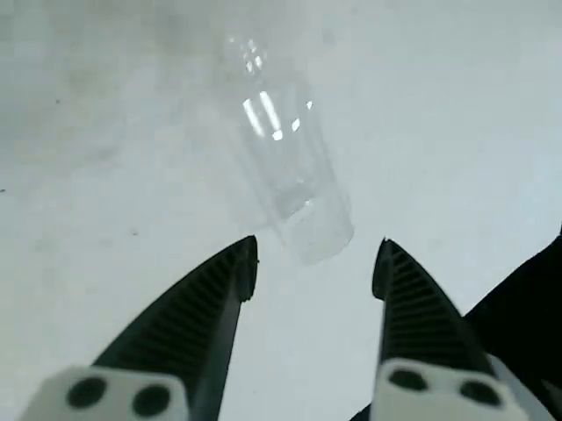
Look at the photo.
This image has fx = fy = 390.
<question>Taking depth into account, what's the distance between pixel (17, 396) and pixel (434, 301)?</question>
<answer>20.0 centimeters</answer>
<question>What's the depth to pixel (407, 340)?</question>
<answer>9.0 centimeters</answer>
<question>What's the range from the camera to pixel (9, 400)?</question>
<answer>18.7 centimeters</answer>
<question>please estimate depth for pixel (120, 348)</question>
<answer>8.7 centimeters</answer>
